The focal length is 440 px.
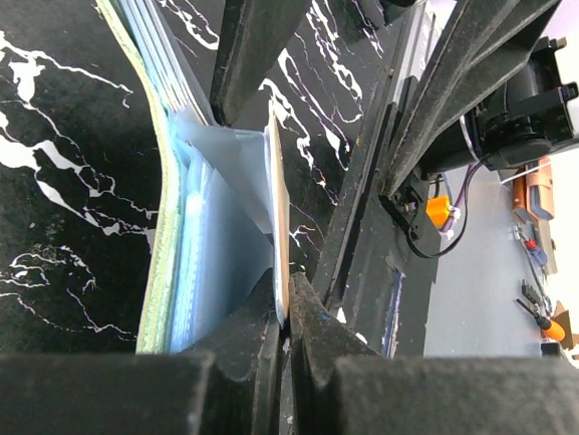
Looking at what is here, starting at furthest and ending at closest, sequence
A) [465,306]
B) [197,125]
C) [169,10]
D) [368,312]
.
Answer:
[465,306] > [368,312] > [169,10] > [197,125]

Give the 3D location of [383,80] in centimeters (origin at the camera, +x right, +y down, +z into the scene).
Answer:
(9.9, -14.2, 45.4)

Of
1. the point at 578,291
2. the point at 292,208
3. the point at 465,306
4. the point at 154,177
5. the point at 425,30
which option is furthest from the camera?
the point at 578,291

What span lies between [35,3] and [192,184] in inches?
5.80

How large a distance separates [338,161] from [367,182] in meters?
0.04

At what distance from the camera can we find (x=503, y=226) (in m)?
0.68

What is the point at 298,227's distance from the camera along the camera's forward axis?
0.29 m

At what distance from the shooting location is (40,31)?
184 millimetres

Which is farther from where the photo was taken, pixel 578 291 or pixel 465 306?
pixel 578 291

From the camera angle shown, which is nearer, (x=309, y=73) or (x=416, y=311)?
(x=309, y=73)

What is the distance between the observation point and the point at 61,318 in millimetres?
164

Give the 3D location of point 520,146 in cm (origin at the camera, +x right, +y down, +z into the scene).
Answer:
(19.4, -6.0, 36.2)

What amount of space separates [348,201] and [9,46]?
0.24 m

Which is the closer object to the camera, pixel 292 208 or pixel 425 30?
pixel 292 208

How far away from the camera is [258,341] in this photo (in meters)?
0.08

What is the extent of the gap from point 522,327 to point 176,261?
2.262 ft

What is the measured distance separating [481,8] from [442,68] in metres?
0.02

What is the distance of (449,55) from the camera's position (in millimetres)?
111

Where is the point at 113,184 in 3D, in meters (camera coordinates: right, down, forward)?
(-0.078, -0.015, 0.194)

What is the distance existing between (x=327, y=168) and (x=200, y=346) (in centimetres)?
26.1

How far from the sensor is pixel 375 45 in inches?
18.05

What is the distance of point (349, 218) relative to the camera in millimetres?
341

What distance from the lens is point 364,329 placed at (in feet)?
1.06
